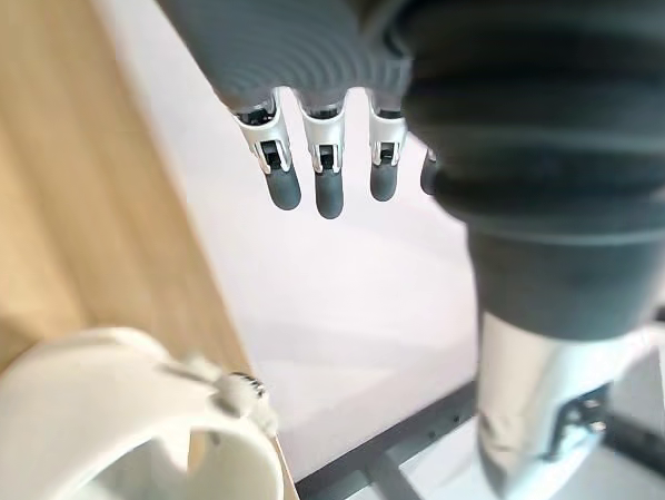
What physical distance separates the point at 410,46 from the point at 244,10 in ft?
0.10

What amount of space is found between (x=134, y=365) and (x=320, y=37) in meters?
0.11

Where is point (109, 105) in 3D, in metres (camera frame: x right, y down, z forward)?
(-0.105, -0.068, 0.163)

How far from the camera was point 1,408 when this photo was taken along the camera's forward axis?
0.10 metres

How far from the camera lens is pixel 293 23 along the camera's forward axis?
0.07m

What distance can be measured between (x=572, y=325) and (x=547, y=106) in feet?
0.13

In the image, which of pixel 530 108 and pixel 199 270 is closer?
pixel 530 108

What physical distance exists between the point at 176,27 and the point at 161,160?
0.12m

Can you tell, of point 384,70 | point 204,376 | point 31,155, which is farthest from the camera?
point 31,155

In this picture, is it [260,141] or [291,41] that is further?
[260,141]

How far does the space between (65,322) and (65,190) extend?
6.0cm

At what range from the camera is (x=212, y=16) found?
0.208 ft

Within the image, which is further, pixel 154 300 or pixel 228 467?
pixel 154 300

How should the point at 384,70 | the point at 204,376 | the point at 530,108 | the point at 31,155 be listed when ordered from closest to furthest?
the point at 530,108 < the point at 384,70 < the point at 204,376 < the point at 31,155

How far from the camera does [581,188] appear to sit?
0.168 feet

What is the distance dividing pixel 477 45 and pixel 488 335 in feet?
0.20

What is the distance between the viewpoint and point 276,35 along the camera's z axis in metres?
0.07

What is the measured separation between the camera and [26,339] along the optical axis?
149 mm

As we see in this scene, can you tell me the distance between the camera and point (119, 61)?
16.4cm

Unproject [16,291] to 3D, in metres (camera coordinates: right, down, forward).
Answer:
(-0.139, 0.018, 0.149)

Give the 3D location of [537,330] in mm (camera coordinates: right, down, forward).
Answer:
(41, 16, 66)

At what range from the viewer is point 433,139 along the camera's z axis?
0.07 metres

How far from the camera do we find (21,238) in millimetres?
150
